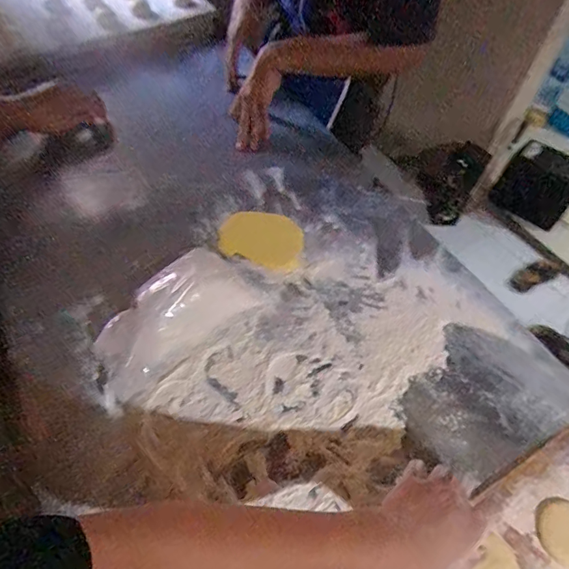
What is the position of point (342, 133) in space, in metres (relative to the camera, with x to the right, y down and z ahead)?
(0.129, -0.338, 0.981)

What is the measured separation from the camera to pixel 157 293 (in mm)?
549

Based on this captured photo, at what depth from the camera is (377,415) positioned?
54.9cm

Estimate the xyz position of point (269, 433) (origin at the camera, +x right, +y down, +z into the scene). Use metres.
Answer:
(-0.019, 0.181, 0.533)

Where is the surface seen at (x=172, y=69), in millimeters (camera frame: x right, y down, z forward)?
(-276, -530, 1087)

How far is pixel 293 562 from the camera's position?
0.353 meters

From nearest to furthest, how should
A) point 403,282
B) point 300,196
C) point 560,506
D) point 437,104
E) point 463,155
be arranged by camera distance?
point 560,506, point 403,282, point 300,196, point 437,104, point 463,155

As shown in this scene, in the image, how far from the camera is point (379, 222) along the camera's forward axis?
2.414 ft

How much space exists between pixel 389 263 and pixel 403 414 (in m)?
0.243

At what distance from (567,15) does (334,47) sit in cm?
112.7

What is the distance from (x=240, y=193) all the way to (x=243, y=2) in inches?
16.77

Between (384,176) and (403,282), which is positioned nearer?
(403,282)

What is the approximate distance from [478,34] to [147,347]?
1.502 meters

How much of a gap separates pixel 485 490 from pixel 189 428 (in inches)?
13.87

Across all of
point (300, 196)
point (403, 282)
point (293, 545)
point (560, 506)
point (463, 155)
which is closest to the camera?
point (293, 545)

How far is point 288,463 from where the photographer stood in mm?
511

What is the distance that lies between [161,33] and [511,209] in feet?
5.493

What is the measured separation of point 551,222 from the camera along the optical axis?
77.75 inches

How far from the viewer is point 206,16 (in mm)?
1092

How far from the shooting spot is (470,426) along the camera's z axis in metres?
0.552

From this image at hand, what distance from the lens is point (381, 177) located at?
1.739 meters

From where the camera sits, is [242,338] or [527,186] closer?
[242,338]

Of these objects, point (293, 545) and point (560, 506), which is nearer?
point (293, 545)
